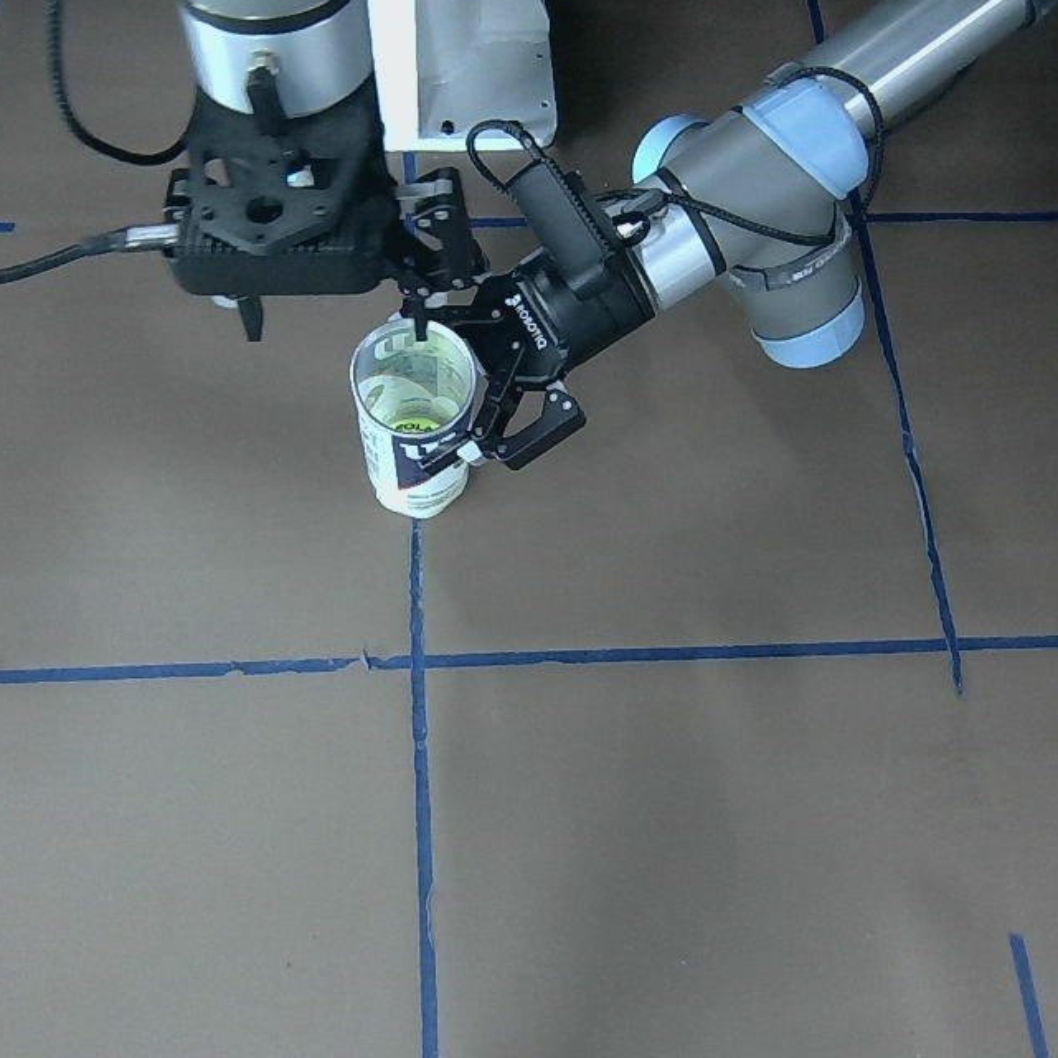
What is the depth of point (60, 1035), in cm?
72.5
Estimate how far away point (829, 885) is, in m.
0.781
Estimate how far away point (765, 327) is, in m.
0.774
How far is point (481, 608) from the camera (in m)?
0.852
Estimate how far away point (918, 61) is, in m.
0.806
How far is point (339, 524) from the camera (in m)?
0.877
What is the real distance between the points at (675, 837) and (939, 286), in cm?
54.3
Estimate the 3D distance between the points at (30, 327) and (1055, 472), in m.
0.842
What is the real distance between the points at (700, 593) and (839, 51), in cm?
40.2
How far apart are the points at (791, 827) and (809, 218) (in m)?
0.412
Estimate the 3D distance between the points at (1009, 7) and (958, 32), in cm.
3.8
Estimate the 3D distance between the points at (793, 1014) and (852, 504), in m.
0.382
